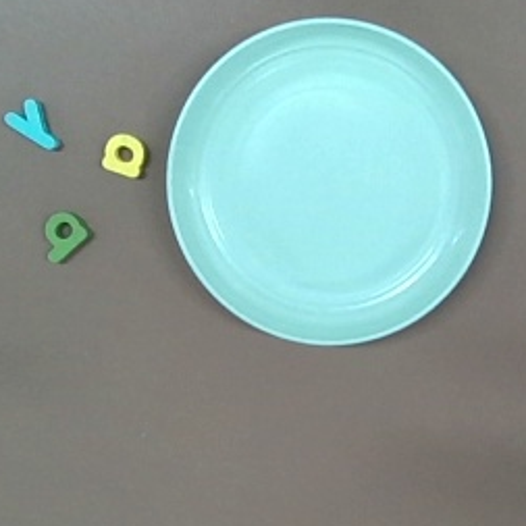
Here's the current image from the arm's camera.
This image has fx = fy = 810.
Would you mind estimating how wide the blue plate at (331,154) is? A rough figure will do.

The true width of the blue plate at (331,154) is 20 centimeters.

